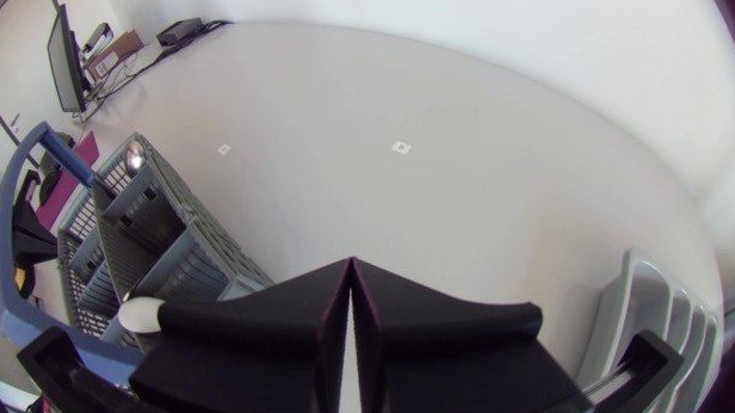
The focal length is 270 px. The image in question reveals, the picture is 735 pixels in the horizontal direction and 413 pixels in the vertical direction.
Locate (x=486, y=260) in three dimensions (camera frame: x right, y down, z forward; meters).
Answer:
(0.109, 0.050, 0.228)

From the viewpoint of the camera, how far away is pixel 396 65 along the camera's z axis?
396mm

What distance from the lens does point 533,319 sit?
1.62 inches

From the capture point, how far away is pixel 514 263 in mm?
224

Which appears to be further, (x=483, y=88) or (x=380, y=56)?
(x=380, y=56)

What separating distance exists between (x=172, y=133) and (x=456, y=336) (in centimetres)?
50.1

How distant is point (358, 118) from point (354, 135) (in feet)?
0.100

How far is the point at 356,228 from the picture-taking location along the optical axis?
0.255 metres

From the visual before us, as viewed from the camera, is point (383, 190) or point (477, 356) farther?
point (383, 190)

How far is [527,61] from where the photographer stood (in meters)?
0.356

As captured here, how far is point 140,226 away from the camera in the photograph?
0.622ft

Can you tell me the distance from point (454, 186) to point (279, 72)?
357 mm

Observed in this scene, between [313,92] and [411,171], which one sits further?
[313,92]

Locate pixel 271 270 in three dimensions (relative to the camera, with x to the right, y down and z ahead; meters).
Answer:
(-0.089, 0.061, 0.239)

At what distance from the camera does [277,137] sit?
328 millimetres

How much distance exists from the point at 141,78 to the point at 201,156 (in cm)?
63.3

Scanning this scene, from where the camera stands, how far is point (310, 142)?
1.044ft

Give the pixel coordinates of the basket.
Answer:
[162, 250]
